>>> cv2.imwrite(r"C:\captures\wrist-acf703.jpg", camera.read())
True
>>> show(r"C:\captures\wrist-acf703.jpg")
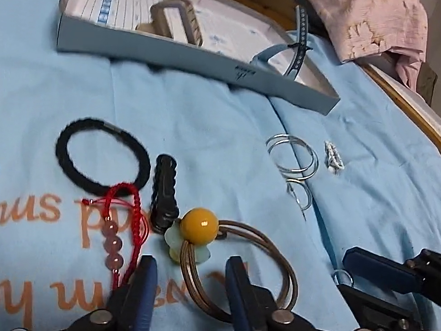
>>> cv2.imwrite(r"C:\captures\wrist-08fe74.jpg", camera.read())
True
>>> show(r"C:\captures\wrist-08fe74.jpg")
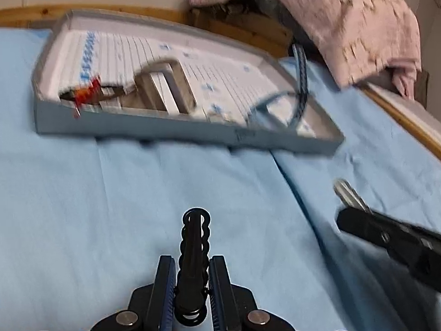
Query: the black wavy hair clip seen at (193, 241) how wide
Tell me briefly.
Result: About 0.5 inches, judging by the image.
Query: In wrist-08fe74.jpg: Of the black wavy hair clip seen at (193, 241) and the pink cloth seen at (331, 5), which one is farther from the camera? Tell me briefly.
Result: The pink cloth is farther.
